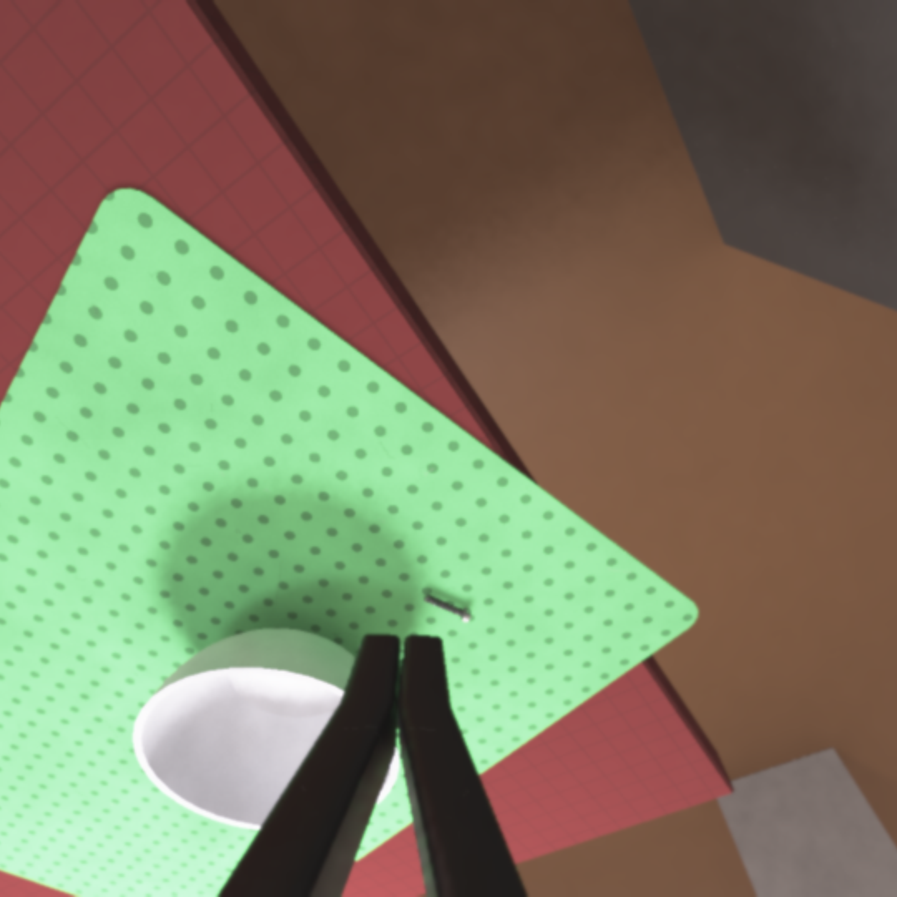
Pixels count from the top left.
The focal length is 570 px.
The separation between the fingertips and the bolt at <449, 607> measures 141 mm.
The approach-axis offset between the TCP and the bowl at <243, 721> is 105 mm.
Horizontally, the bowl at <243, 721> is offset from the gripper to the left.
In the gripper's forward direction, the gap from the tips to the spot at pixel <9, 839> measures 115 mm.
The side of the gripper that the spot at pixel <9, 839> is on is the left.
